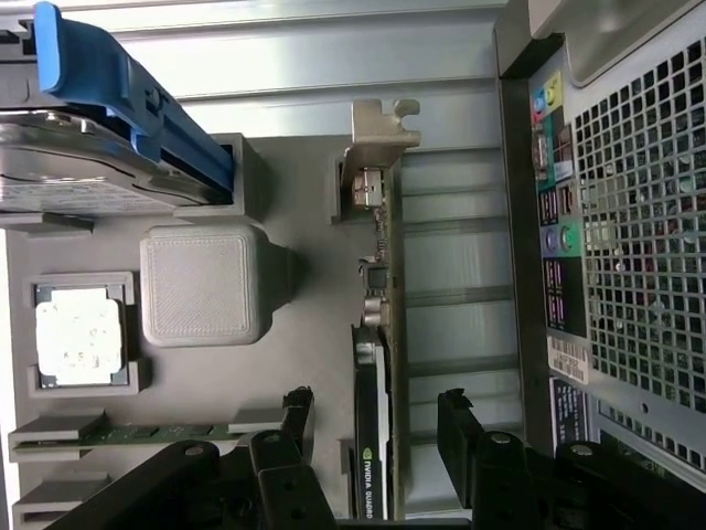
Input: Can you estimate how far the grey tray located at (292,203) is from the memory stick located at (134,434)? Answer in millimetres. A rough figure will do. Answer in a sentence.
Output: The actual distance between the memory stick located at (134,434) and the grey tray located at (292,203) is close to 148 mm.
Input: How far away does the cpu located at (77,337) sit from the point where this was shot? Answer in millimetres. A rough figure will do. Answer in a sentence.
Output: The camera sees the cpu located at (77,337) at a depth of 223 mm.
Input: 600 mm — is the grey tray located at (292,203) closer than that to the camera?
Output: Yes
